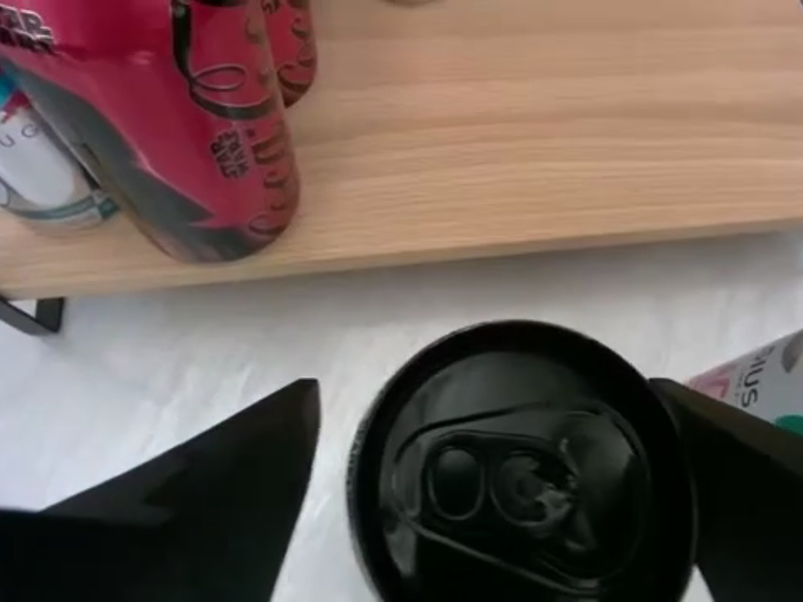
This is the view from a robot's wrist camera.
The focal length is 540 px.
Q1. you're the gripper. is the black-topped can at (521, 460) less than 1.1 cm from your fingertips? Answer yes or no.
A1. No.

